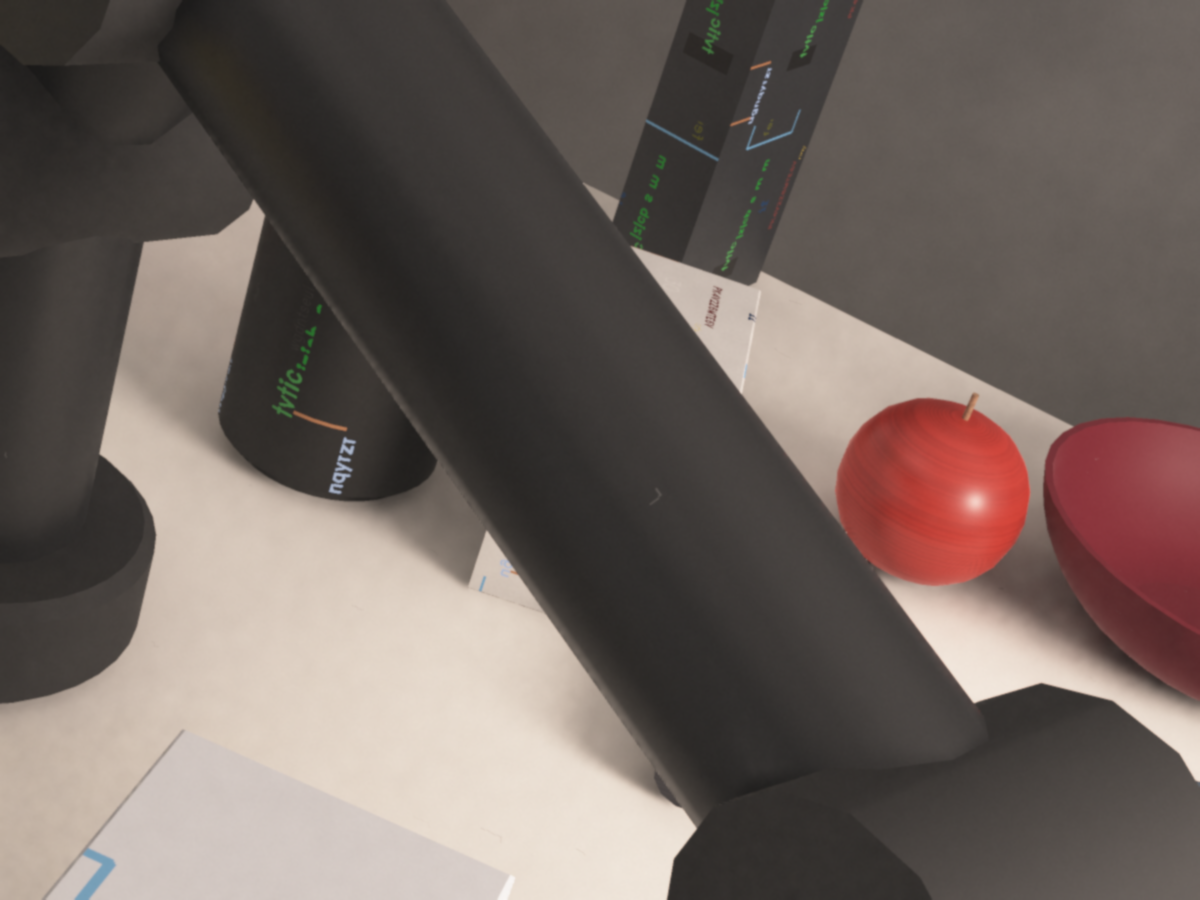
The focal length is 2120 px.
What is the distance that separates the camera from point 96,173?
502mm

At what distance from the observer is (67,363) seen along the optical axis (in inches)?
21.37

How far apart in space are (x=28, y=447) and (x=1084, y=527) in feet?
1.389

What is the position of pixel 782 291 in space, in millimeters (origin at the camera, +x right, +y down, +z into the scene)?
(81, -71, 949)

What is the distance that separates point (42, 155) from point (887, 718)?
0.780 feet

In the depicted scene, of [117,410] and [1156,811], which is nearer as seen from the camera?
[1156,811]

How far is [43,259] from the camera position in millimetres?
521

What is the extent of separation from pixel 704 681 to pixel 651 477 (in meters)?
0.040

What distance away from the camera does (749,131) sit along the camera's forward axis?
2.789ft

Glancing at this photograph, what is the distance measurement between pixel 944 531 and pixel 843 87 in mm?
423

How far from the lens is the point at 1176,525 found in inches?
32.98

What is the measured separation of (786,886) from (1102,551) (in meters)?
0.463

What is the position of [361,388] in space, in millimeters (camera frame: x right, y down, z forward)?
(-76, -20, 676)

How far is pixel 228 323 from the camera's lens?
2.566 ft

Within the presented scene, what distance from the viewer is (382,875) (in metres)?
0.333

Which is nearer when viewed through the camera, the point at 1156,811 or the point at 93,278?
the point at 1156,811

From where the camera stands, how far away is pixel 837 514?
2.614ft

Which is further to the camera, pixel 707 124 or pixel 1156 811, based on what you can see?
pixel 707 124

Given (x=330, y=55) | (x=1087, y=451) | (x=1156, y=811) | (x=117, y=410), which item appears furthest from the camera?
(x=1087, y=451)

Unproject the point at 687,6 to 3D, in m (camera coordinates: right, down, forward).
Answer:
(0.034, -0.172, 0.825)

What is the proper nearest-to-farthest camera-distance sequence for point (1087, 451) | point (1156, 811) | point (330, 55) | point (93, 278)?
point (1156, 811) → point (330, 55) → point (93, 278) → point (1087, 451)

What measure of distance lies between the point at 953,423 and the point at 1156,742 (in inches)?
13.30

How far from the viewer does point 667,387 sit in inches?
16.18
